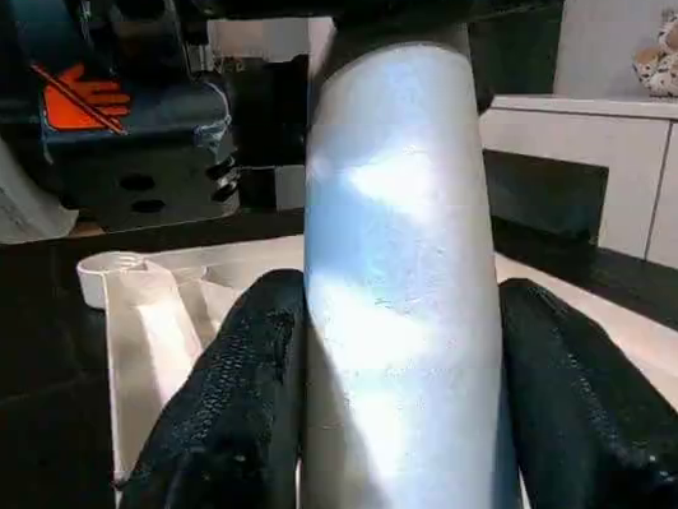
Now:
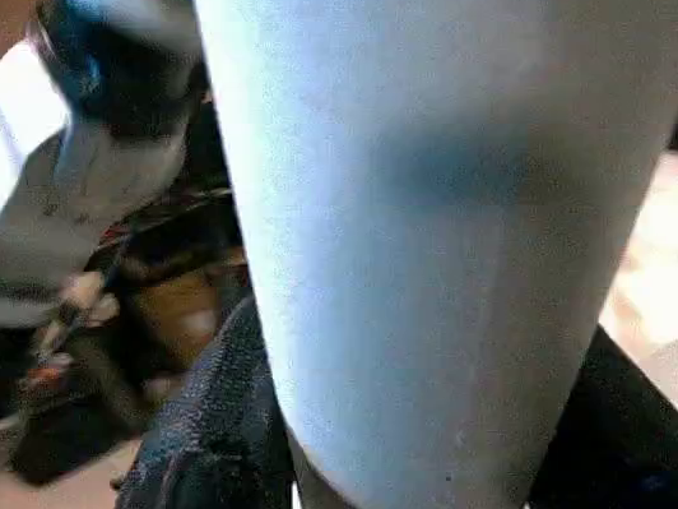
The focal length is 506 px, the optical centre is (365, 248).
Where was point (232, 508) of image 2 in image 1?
on the gripper
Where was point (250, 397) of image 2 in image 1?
on the gripper
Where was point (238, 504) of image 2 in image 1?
on the gripper
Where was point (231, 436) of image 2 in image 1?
on the gripper
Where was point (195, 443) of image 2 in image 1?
on the gripper
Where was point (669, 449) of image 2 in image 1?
on the gripper
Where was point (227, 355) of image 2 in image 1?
on the gripper
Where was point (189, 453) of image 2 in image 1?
on the gripper
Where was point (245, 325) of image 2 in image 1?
on the gripper
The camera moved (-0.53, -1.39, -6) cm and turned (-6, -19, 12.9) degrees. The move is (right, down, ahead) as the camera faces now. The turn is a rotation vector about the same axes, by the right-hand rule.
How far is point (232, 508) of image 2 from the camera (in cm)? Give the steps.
Match in image 1: it moves with the camera, so can't triangulate
Depth by eye ≈ 6.3 cm
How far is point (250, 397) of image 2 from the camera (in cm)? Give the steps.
Match in image 1: it moves with the camera, so can't triangulate
Depth by eye ≈ 7.4 cm
